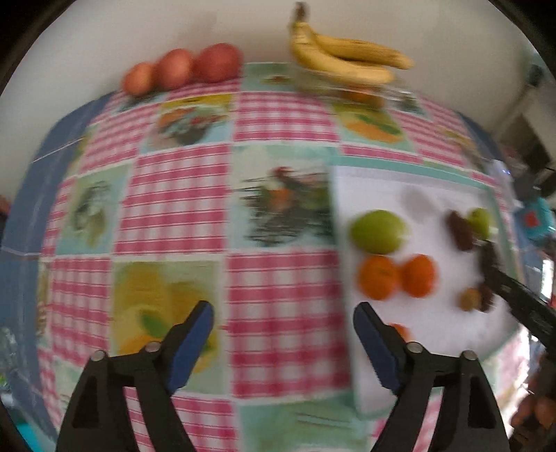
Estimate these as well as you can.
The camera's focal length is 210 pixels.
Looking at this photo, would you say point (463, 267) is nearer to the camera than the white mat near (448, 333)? No.
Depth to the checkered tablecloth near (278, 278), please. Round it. 7 in.
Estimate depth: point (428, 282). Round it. 6 in.
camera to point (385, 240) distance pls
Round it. 6 in.
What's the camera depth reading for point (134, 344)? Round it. 6 in.
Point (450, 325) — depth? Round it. 7 in.
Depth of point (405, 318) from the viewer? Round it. 7 in.
